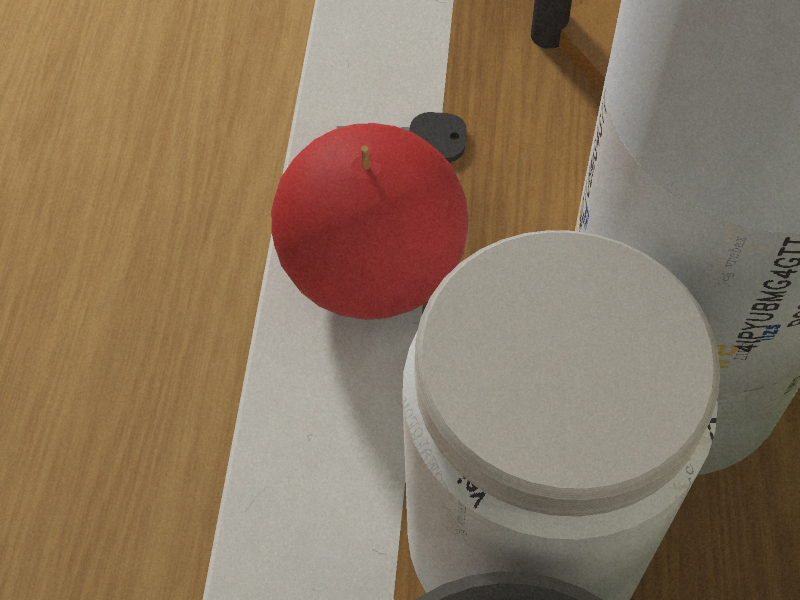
The z-distance from the camera to the spot at pixel <151, 291> is 120.7 cm.
The estimated depth of the jar at <554, 413> from the camera is 27.4 cm.
Of the spot at pixel <504, 311> and the spot at pixel <790, 409>, the one sitting further away is the spot at pixel <790, 409>.
When the spot at pixel <656, 562> and the spot at pixel <597, 581> are compared by camera distance, the farther is the spot at pixel <656, 562>.
